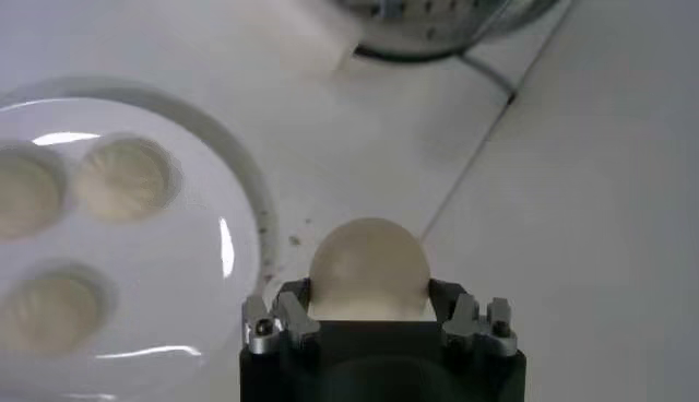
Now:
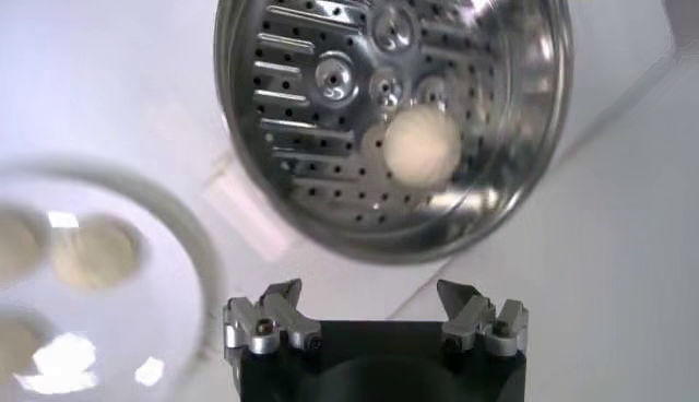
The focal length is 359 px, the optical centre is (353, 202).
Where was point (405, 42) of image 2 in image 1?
out of view
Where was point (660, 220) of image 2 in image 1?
out of view
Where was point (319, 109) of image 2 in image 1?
out of view
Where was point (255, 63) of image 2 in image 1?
out of view
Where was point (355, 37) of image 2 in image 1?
out of view
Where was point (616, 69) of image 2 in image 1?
out of view
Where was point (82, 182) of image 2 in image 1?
[83, 98]
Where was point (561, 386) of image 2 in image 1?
[634, 246]
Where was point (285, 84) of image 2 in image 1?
out of view
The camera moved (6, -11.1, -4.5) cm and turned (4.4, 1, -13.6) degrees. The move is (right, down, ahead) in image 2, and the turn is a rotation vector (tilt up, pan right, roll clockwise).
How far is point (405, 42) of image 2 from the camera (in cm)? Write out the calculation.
Match in image 1: out of view, so can't triangulate
Depth ~ 33.6 cm
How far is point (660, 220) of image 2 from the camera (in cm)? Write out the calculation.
Match in image 1: out of view, so can't triangulate
Depth ~ 69.3 cm
